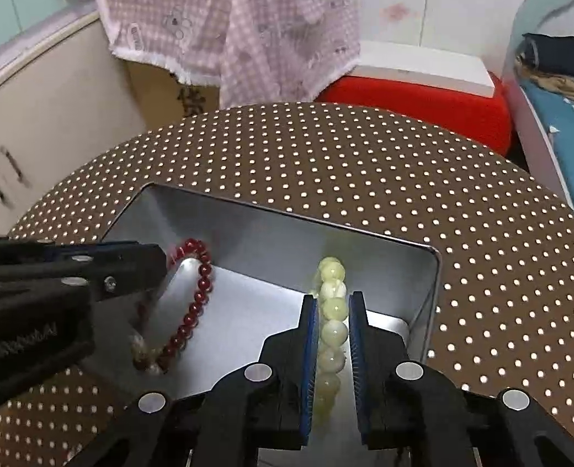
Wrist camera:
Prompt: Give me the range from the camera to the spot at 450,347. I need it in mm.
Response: 163 millimetres

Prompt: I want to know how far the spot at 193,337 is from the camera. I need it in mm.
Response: 180 millimetres

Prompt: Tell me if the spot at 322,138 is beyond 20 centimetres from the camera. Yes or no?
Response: yes

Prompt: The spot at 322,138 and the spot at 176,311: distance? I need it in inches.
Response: 7.3 inches

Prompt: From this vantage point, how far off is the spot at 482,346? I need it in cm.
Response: 15.9 centimetres

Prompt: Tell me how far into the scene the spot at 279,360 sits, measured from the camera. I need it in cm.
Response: 8.8 centimetres

